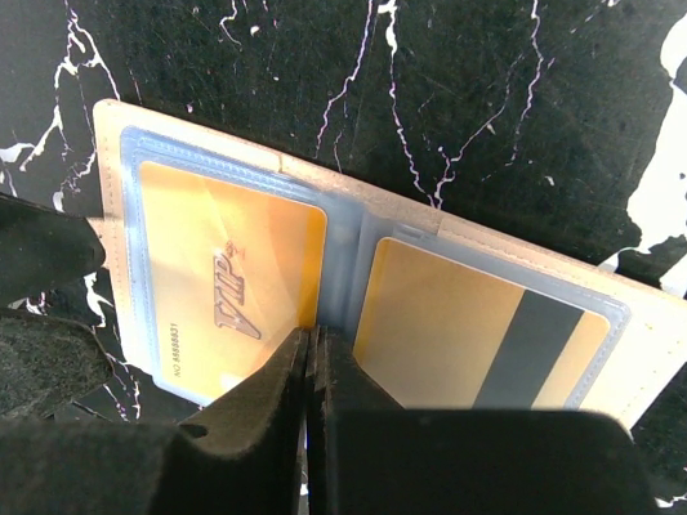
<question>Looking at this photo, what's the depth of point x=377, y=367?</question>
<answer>14.4 cm</answer>
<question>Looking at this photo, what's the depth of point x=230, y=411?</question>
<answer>8.1 cm</answer>
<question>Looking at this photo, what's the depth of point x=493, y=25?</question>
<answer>9.9 cm</answer>
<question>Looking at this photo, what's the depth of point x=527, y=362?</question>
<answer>12.4 cm</answer>
